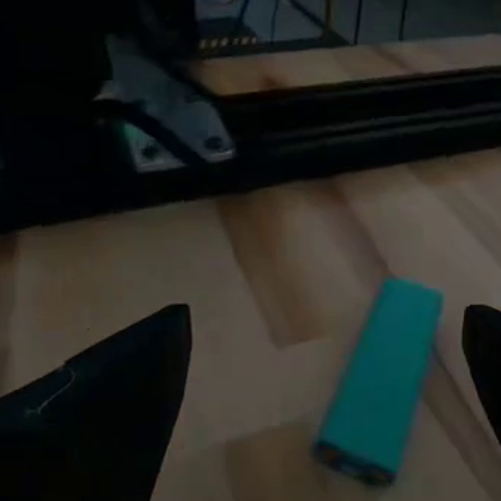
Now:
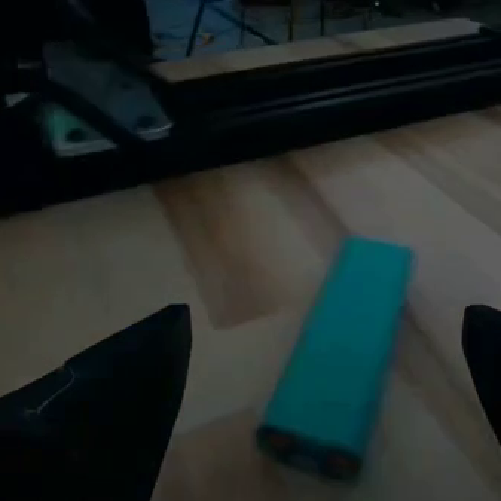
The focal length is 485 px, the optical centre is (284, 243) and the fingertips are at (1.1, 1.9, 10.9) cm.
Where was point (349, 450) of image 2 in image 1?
[385, 466]
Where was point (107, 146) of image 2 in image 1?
[178, 165]
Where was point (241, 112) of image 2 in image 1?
[296, 136]
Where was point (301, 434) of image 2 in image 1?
[349, 451]
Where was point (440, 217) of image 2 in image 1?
[465, 258]
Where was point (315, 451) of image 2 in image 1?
[359, 463]
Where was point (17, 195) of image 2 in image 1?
[98, 201]
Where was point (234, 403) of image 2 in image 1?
[288, 415]
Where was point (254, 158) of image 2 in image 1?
[304, 179]
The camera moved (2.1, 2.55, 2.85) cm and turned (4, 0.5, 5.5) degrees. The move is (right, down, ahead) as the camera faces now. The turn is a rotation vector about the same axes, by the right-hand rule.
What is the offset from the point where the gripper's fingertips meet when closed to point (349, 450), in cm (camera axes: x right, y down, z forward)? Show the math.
Match in image 1: (385, 466)
Lens distortion: small
With the camera's turn undone = (385, 466) rotated by (-4, -0.5, -5.5) degrees = (407, 497)
Shift in x = 407 − 349 = 58 px
Pixels from centre = 407 − 284 = 123 px
Depth = (focal length × move right − pixels from centre × move ahead) / shift = (485 × 2.1 − 123 × 2.85) / 58 = (1018.5 − 350.55) / 58 = 667.95 / 58 = 11.5 cm
Right of the camera = (x − centre x) × depth / focal length = (349 − 284) × 11.5 / 485 = 1.5 cm
Down from the camera = (y − centre y) × depth / focal length = (450 − 243) × 11.5 / 485 = 4.9 cm
From the fingertips = (right, down, depth) − fingertips = (1.5, 4.9, 11.5) − (1.1, 1.9, 10.9) = (0.4, 3.0, 0.6) cm
Between the fingers? no
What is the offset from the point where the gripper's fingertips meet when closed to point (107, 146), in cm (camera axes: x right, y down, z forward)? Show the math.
Match in image 1: (178, 165)
Lens distortion: small
With the camera's turn undone = (178, 165) rotated by (-4, -0.5, -5.5) degrees = (169, 210)
Shift in y = 210 − 146 = 64 px
Pixels from centre = 210 − 243 = -33 px
Depth = (focal length × move down − pixels from centre × move ahead) / shift = (485 × 2.55 − (-33) × 2.85) / 64 = (1236.75 − (-94.05)) / 64 = 1330.8 / 64 = 20.8 cm
Right of the camera = (x − centre x) × depth / focal length = (107 − 284) × 20.8 / 485 = -7.6 cm
Down from the camera = (y − centre y) × depth / focal length = (146 − 243) × 20.8 / 485 = -4.2 cm
From the fingertips = (right, down, depth) − fingertips = (-7.6, -4.2, 20.8) − (1.1, 1.9, 10.9) = (-8.7, -6.1, 9.9) cm
Between the fingers? no
